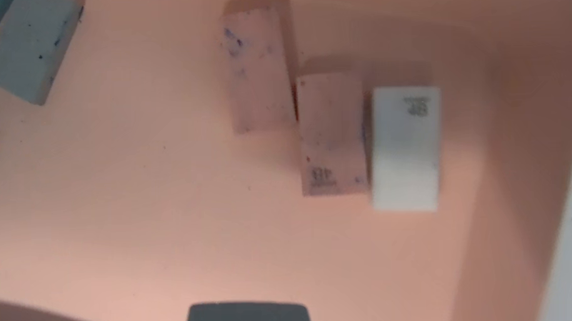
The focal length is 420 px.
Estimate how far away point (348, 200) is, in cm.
17.6
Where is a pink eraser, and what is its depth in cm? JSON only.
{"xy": [329, 91], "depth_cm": 16.7}
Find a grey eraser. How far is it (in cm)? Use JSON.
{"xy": [41, 19], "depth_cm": 17.7}
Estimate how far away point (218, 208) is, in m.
0.182
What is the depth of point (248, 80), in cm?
17.0
